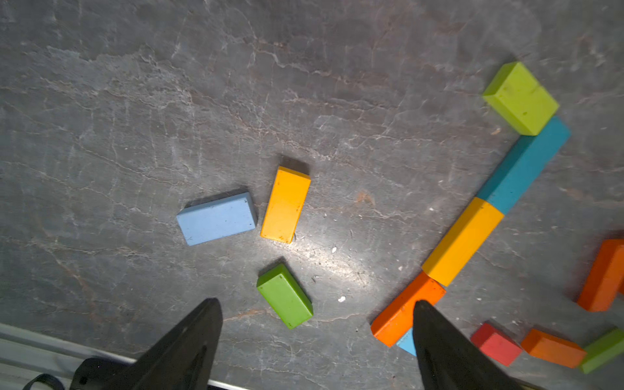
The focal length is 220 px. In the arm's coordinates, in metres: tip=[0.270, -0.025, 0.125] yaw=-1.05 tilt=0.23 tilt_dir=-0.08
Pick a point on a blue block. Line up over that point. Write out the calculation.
Blue block: pixel (224, 217)
Spot straight below the gripper: (299, 217)
Offset right in the image ≈ -0.063 m
Offset up in the image ≈ 0.003 m
Image right, in the arm's axes = (cos(yaw), sin(yaw)) = (cos(-1.05), sin(-1.05)) = (0.498, -0.867)
Image up, in the arm's axes = (-sin(yaw), cos(yaw)) = (0.867, 0.498)
Move = offset right × image right + offset up × image up = -0.063 × (0.498, -0.867) + 0.003 × (0.867, 0.498) = (-0.029, 0.056) m
New position = tip + move = (0.270, -0.025) + (-0.029, 0.056) = (0.241, 0.031) m
Distance to move = √((-0.029)² + 0.056²) = 0.063 m
Lined up already (within 0.02 m)? 0.063 ≥ 0.02, so no
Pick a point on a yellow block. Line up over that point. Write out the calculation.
Yellow block: pixel (479, 218)
Spot straight below the gripper: (299, 217)
Offset right in the image ≈ 0.176 m
Offset up in the image ≈ -0.010 m
Image right, in the arm's axes = (cos(yaw), sin(yaw)) = (cos(-1.05), sin(-1.05)) = (0.498, -0.867)
Image up, in the arm's axes = (-sin(yaw), cos(yaw)) = (0.867, 0.498)
Move = offset right × image right + offset up × image up = 0.176 × (0.498, -0.867) + (-0.010) × (0.867, 0.498) = (0.079, -0.158) m
New position = tip + move = (0.270, -0.025) + (0.079, -0.158) = (0.349, -0.183) m
Distance to move = √(0.079² + (-0.158)²) = 0.177 m
Lined up already (within 0.02 m)? 0.177 ≥ 0.02, so no
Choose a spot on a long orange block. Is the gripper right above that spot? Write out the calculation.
Long orange block: pixel (393, 322)
Spot straight below the gripper: (299, 217)
Offset right in the image ≈ 0.101 m
Offset up in the image ≈ -0.122 m
Image right, in the arm's axes = (cos(yaw), sin(yaw)) = (cos(-1.05), sin(-1.05)) = (0.498, -0.867)
Image up, in the arm's axes = (-sin(yaw), cos(yaw)) = (0.867, 0.498)
Move = offset right × image right + offset up × image up = 0.101 × (0.498, -0.867) + (-0.122) × (0.867, 0.498) = (-0.055, -0.148) m
New position = tip + move = (0.270, -0.025) + (-0.055, -0.148) = (0.215, -0.173) m
Distance to move = √((-0.055)² + (-0.148)²) = 0.158 m
Lined up (within 0.02 m)? 0.158 ≥ 0.02, so no
